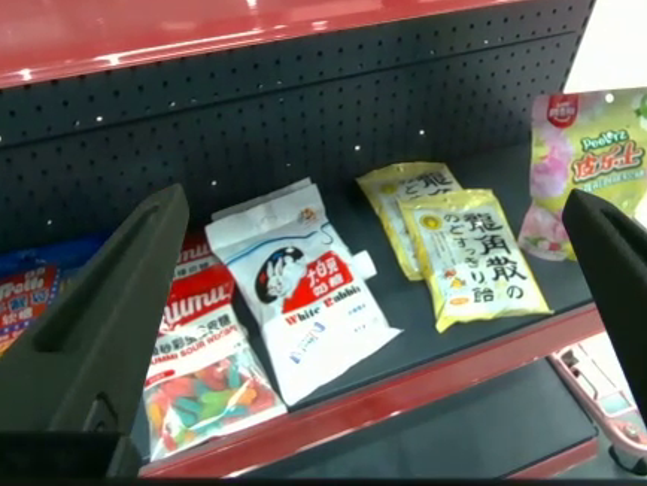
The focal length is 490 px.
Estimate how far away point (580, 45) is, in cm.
68.9
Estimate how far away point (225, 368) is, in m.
0.474
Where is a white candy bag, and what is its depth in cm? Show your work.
Location: (285, 254)
Edges: (260, 204), (344, 371)
Size in the image = √((344 - 260)² + (371 - 204)²) = 187 px
Actual size ≈ 21.2 cm
Depth = focal length · actual size / size in the image = 490 · 21.2 / 187 = 55.6 cm
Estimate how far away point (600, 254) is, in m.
0.112
